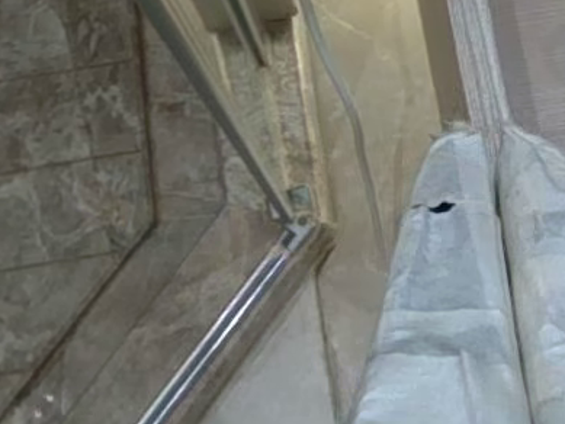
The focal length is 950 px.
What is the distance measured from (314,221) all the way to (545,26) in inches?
10.51

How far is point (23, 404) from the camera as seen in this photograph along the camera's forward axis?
0.711 metres

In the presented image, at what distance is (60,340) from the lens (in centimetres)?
72.2

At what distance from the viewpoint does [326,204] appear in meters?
0.738

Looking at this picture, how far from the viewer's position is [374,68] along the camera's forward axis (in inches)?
30.88

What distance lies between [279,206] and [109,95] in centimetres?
18.1

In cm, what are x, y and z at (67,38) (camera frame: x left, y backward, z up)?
(17.2, -79.8, 14.0)

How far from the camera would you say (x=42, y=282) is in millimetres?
736

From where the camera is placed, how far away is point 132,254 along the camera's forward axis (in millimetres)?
739

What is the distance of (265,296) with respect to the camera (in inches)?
28.05

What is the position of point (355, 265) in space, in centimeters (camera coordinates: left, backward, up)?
(-5.7, -74.5, -4.2)

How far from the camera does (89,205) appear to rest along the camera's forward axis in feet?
2.474

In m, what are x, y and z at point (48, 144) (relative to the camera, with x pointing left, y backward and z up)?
(0.180, -0.772, 0.053)

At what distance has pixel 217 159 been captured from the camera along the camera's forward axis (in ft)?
2.492
